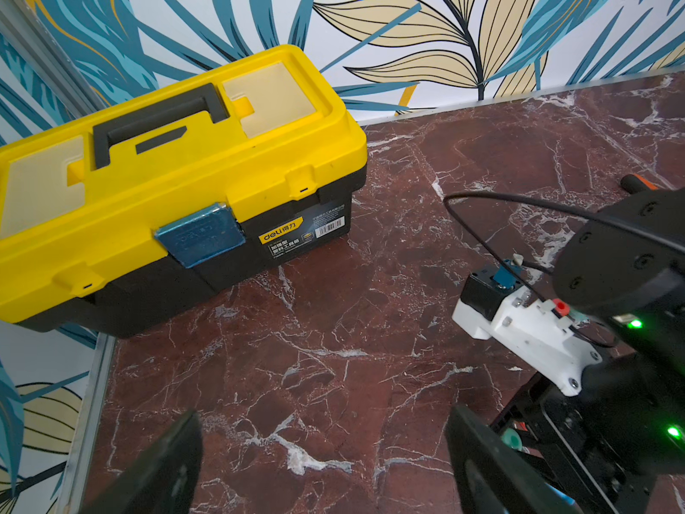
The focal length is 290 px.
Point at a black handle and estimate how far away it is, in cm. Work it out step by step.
Location: (198, 100)
Endpoints: (93, 148), (220, 99)
Span in the image = √((220 - 93)² + (148 - 99)²) = 136 px
Physical span ≈ 12.6 cm
Depth = focal length × physical span / span in the image = 290 × 12.6 / 136 = 26.9 cm
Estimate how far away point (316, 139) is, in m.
0.26
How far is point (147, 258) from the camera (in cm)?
25.6
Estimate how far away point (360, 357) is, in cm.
33.5
